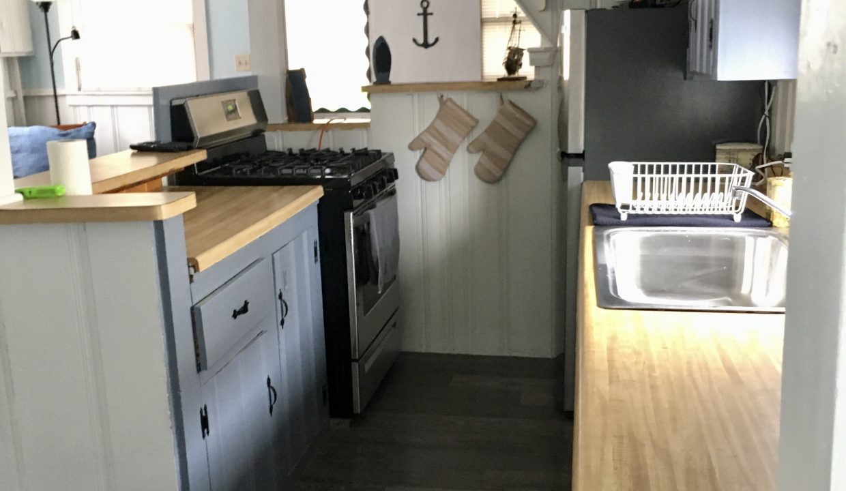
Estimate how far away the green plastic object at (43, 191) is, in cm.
203.5
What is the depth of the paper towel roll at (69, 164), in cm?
208.8
